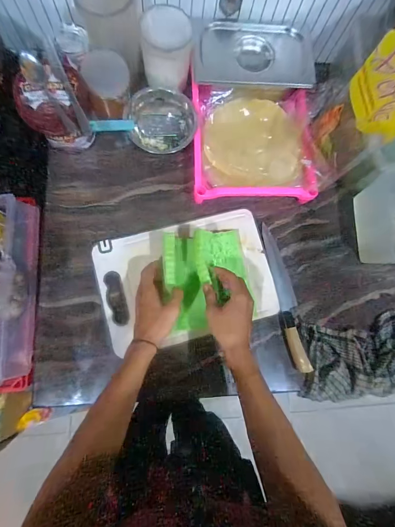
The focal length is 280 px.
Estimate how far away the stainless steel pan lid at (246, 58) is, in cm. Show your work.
Endpoints: (192, 51), (313, 57)
Actual size ≈ 25.9 cm
Apparent size = √((313 - 192)² + (57 - 51)²) = 121 px
Distance = focal length × actual size / apparent size = 280 × 25.9 / 121 = 59.9 cm
